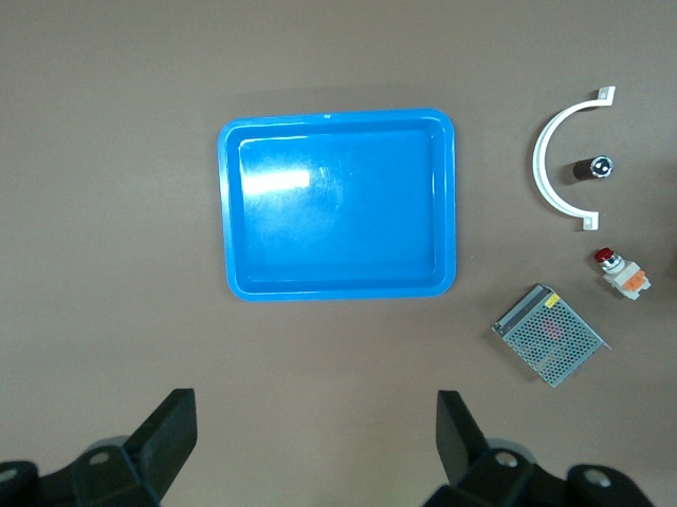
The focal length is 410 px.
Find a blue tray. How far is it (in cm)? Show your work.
Location: (339, 285)
Edges: (223, 209), (455, 202)
Span in the image = sqrt((455 - 223)^2 + (209 - 202)^2) = 232 px
True span ≈ 33.3 cm
Distance = focal length * true span / span in the image = 410 * 33.3 / 232 = 58.8 cm
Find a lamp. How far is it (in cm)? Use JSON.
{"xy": [622, 273], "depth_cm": 56.9}
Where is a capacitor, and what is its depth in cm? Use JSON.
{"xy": [590, 168], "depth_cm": 54.8}
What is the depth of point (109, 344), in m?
0.654
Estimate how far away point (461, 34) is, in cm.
57.4
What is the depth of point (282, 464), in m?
0.668
